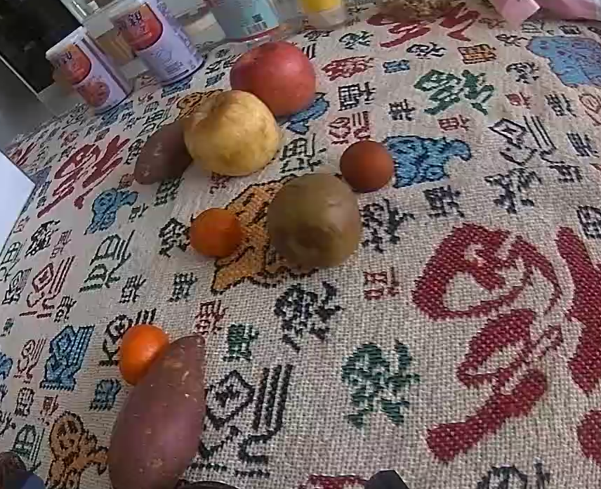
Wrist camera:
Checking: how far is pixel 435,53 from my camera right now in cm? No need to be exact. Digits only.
34
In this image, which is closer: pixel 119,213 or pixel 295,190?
pixel 295,190
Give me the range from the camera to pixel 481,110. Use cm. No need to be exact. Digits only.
28
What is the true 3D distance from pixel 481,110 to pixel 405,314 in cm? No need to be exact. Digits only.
17
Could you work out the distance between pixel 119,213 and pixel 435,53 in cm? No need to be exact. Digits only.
31
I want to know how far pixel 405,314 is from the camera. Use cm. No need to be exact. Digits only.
20
